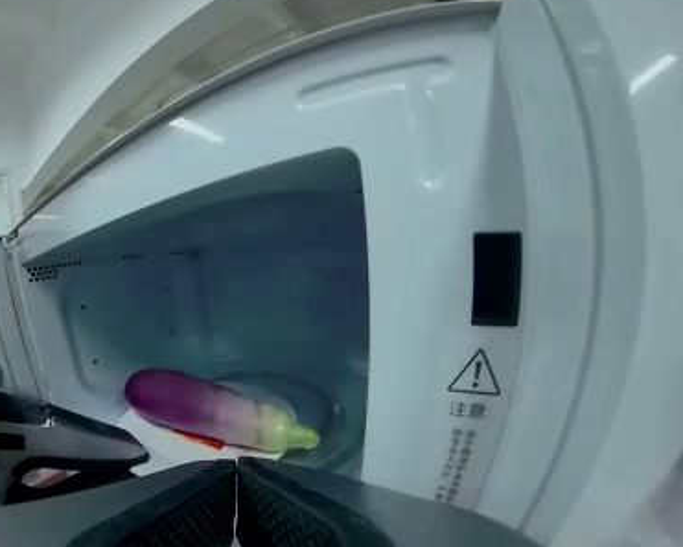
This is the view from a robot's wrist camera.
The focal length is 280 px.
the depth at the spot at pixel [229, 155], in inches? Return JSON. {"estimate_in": 3}
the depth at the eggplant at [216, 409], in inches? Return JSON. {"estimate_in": 7}
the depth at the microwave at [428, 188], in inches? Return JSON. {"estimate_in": 3}
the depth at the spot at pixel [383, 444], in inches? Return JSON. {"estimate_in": 3}
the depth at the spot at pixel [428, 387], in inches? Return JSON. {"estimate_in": 3}
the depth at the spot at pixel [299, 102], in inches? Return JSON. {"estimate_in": 3}
